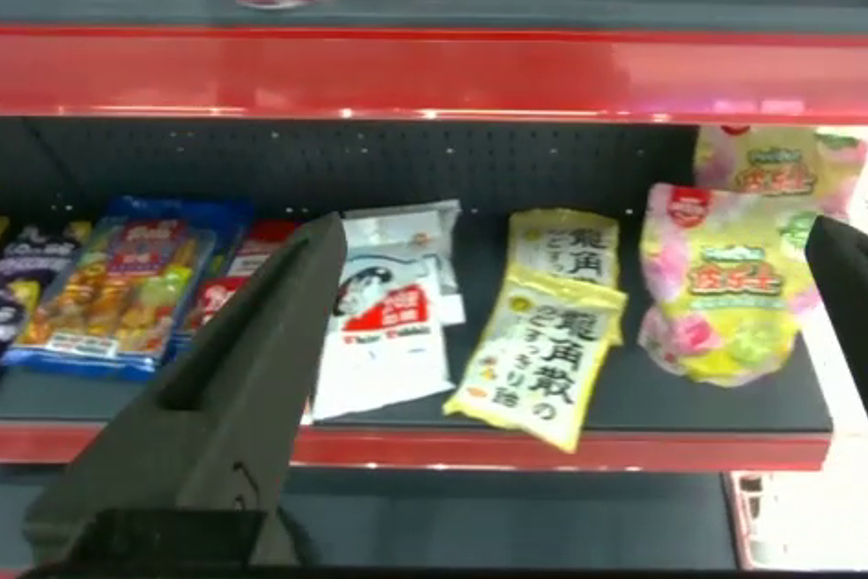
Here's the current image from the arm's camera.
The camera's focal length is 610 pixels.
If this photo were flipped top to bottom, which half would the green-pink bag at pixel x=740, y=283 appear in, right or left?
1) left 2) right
2
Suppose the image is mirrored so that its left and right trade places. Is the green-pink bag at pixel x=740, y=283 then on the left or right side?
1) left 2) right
1
